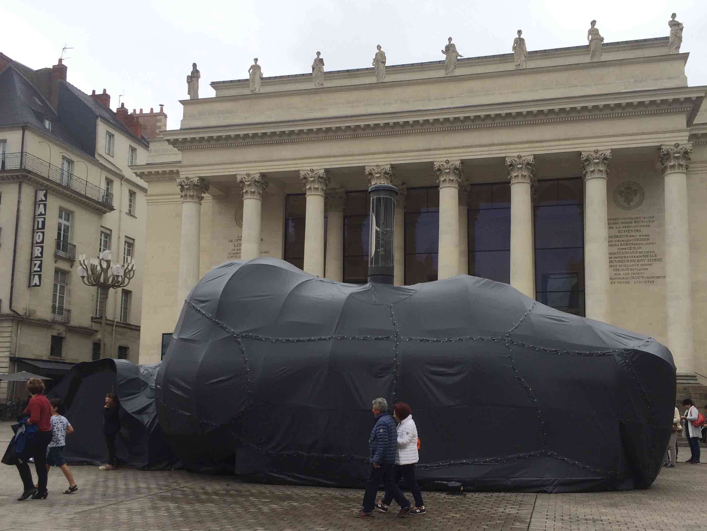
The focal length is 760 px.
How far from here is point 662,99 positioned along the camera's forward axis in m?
31.9

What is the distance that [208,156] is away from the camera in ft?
124

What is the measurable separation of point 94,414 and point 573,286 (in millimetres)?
24960

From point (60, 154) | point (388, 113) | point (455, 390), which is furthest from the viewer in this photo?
point (60, 154)

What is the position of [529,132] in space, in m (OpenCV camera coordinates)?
(7.91, -5.97, 34.03)

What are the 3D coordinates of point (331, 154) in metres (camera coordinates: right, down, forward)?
(-1.06, -5.31, 36.38)

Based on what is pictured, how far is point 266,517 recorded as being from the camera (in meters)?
9.77

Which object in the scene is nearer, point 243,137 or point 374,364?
point 374,364

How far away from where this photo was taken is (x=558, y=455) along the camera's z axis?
471 inches

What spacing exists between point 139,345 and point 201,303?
38.3m

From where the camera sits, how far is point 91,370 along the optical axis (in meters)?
16.6

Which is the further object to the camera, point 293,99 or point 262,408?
point 293,99

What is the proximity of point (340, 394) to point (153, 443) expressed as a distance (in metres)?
5.43

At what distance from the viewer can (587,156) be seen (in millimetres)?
32993

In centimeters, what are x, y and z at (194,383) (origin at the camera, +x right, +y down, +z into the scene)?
(-267, 199, 1276)

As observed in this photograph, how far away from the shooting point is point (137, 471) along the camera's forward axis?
15.3 metres

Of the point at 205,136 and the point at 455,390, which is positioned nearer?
the point at 455,390

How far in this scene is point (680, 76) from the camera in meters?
33.0

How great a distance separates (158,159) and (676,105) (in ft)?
88.2

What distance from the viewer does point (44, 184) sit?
44.0m

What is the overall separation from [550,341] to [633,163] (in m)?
25.5

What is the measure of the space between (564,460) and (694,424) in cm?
954

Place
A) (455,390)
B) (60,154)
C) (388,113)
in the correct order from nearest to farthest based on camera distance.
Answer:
1. (455,390)
2. (388,113)
3. (60,154)
